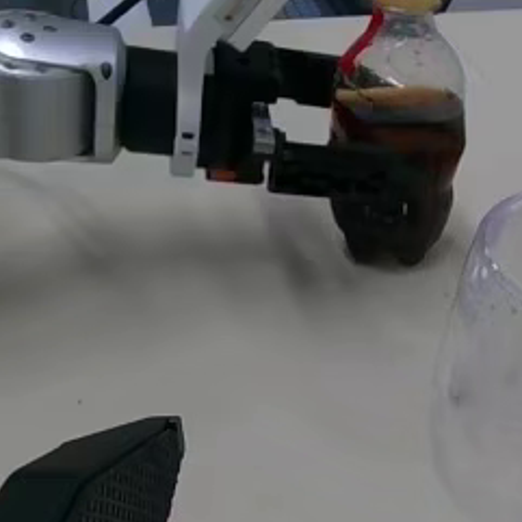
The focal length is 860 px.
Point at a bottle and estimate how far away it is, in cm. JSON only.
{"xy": [401, 81], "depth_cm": 40.0}
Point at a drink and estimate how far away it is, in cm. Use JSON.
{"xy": [416, 122], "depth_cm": 41.1}
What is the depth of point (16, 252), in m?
0.450
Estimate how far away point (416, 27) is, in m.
0.397
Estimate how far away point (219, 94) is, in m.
0.388
